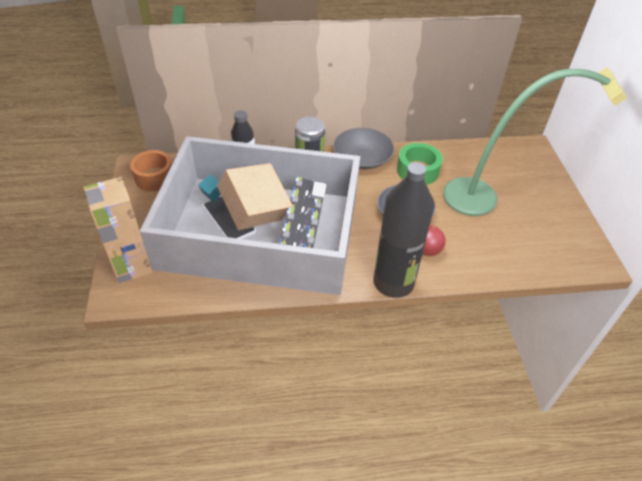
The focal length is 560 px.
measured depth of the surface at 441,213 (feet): 4.3
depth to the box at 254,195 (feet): 3.8
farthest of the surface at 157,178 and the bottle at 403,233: surface at 157,178
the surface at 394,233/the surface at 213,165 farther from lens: surface at 213,165
